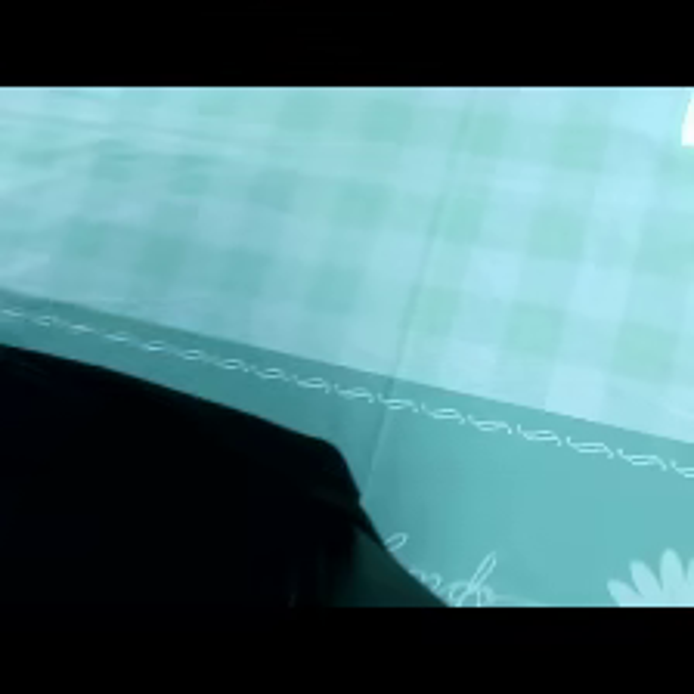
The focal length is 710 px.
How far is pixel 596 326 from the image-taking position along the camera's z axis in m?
0.547

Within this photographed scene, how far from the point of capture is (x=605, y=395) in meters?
0.532

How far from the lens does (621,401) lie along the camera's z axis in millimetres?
528

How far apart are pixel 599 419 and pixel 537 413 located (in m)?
0.044

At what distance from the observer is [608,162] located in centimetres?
57.7

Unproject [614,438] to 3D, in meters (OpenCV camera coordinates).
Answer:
(0.231, 0.039, 0.523)

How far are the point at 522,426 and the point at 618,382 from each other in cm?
7.7

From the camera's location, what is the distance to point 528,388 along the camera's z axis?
54.5cm

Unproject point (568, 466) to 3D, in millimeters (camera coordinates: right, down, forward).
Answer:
(198, 60, 526)

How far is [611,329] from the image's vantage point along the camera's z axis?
0.544 metres

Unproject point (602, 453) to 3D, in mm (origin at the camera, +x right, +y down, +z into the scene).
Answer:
(221, 50, 523)

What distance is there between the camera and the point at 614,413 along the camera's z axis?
1.727 ft

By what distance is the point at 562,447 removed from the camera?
0.530 meters

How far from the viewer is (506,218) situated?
58.0cm

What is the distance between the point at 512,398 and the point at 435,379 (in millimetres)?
60
